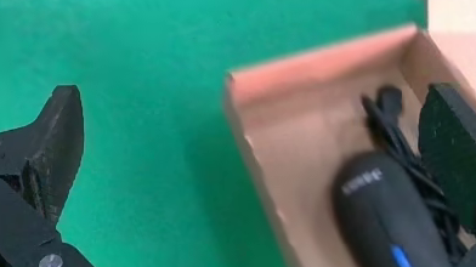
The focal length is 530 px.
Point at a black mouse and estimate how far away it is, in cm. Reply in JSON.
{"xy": [383, 217], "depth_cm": 35.9}
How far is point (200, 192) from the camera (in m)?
0.407
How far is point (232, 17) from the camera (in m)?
0.512
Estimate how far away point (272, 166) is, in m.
0.415
